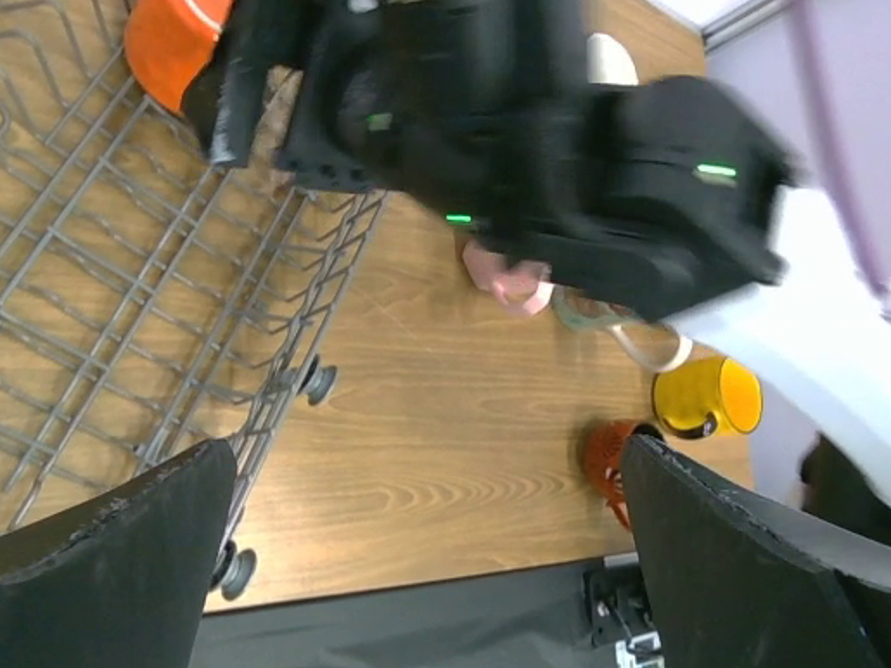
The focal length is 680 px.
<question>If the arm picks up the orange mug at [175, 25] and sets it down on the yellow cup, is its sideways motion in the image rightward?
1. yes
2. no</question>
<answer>1</answer>
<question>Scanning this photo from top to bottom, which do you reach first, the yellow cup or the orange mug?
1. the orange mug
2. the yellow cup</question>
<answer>1</answer>
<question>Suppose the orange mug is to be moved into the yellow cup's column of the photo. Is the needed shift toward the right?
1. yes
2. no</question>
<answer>1</answer>
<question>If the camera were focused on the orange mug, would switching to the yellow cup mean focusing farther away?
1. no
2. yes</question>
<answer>2</answer>
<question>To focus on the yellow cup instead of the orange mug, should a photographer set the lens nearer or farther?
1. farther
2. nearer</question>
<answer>1</answer>
